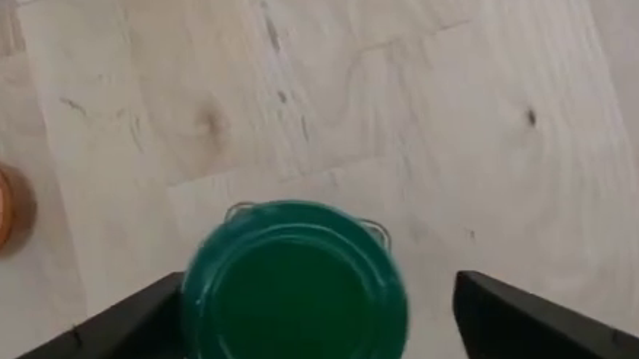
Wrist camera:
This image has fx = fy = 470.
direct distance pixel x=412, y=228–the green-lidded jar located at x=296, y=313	12.2 cm
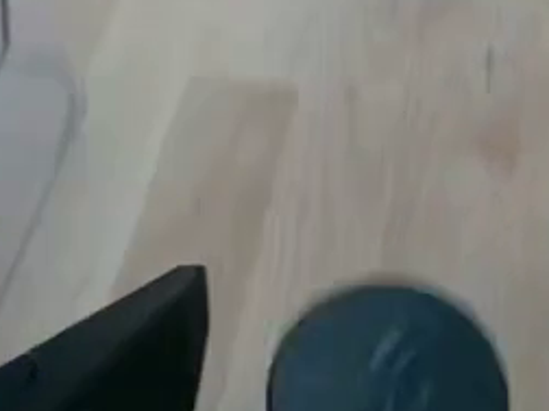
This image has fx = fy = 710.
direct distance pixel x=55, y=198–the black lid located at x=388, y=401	19.4 cm
